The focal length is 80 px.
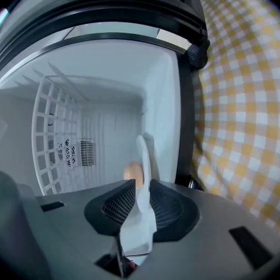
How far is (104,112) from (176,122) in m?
0.246

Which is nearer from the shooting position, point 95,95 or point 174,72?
point 174,72

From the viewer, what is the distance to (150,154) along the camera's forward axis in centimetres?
12.7

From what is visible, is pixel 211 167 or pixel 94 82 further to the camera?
pixel 94 82

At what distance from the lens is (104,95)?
19.3 cm

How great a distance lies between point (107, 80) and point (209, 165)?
0.212m

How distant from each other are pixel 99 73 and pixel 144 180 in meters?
0.209

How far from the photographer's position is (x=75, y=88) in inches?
5.66

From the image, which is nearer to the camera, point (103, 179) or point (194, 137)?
point (194, 137)

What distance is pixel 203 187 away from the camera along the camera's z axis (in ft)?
0.268

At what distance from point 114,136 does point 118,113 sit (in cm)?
7.8

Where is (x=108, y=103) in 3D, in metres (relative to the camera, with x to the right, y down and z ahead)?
(-0.100, -0.119, 0.246)

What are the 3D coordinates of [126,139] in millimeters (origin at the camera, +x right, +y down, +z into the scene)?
(-47, -3, 275)

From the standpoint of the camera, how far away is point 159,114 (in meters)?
0.109

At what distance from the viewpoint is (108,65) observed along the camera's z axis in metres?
0.096

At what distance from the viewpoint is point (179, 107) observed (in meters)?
0.080

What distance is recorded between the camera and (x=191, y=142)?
8.6 cm
